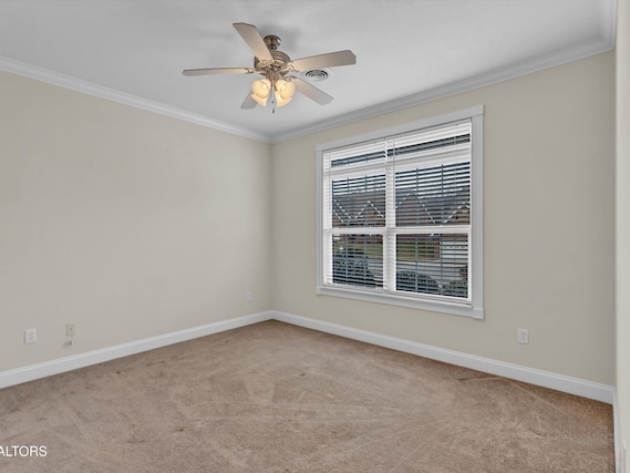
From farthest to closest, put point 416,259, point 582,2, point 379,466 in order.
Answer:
point 416,259 > point 582,2 > point 379,466

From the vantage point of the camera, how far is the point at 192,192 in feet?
13.8

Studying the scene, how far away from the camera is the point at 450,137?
3.56 meters

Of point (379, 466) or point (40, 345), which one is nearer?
point (379, 466)

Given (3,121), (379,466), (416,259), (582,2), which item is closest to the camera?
(379,466)

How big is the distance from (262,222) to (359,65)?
104 inches

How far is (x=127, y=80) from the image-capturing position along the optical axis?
128 inches

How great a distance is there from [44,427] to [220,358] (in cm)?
153

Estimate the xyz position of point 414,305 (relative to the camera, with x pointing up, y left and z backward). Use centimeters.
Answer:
(-71, -103, -374)

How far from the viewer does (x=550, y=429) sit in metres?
2.33

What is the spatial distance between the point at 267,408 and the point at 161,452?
2.50 ft

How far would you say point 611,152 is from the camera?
2.66 m

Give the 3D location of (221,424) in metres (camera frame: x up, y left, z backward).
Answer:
(-1.24, 0.62, -2.32)

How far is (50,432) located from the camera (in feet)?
7.19

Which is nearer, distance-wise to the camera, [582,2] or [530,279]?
[582,2]

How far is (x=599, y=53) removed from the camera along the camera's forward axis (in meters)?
2.74

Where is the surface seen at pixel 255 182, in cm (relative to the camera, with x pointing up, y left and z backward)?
(76, 85, -498)

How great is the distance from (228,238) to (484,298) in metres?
3.04

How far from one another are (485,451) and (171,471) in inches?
69.5

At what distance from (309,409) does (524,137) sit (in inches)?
109

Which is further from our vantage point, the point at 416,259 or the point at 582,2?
the point at 416,259

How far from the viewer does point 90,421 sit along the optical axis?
2.33 metres

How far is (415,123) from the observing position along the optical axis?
3742mm
